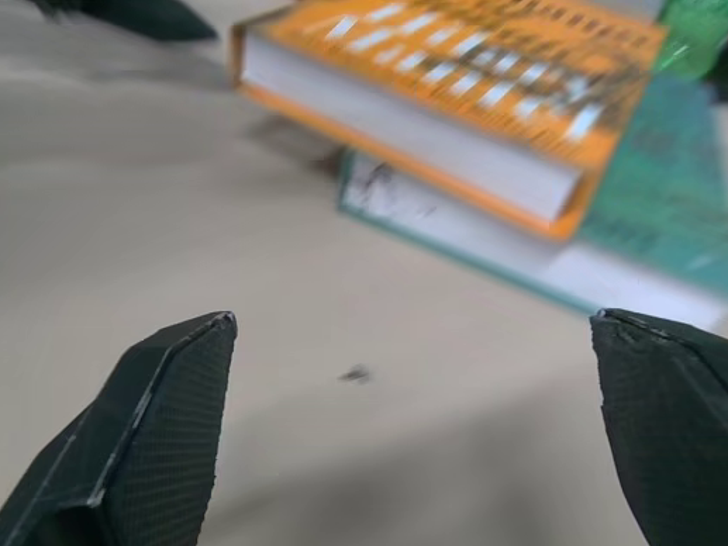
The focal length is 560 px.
Please report how much more distance separates the camera from the surface at (683, 225) than from the surface at (207, 463). Tell me briefly.
Answer: Roughly 14.9 cm farther from the camera.
Depth order question: does the surface at (287, 163) come after the surface at (472, 120) going away from the camera?
Answer: Yes.
camera to the surface at (410, 127) distance pls
Tell me briefly.
Answer: I'd estimate 21.8 cm.
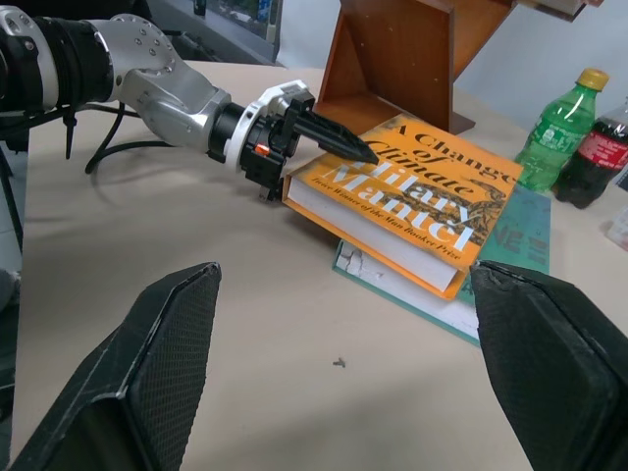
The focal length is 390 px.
Depth order question: does the surface at (69, 71) come after the surface at (409, 69) going away from the camera?
Answer: No.
camera to the surface at (433, 245) distance pls
Tell me briefly.
Answer: I'd estimate 28.2 cm.
